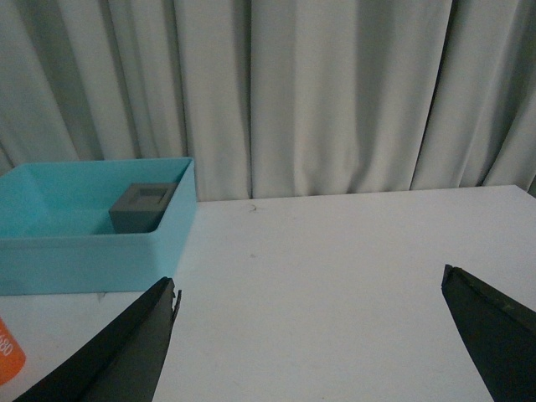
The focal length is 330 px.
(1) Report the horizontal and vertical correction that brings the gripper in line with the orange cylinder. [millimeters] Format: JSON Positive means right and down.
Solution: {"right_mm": -280, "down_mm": 245}
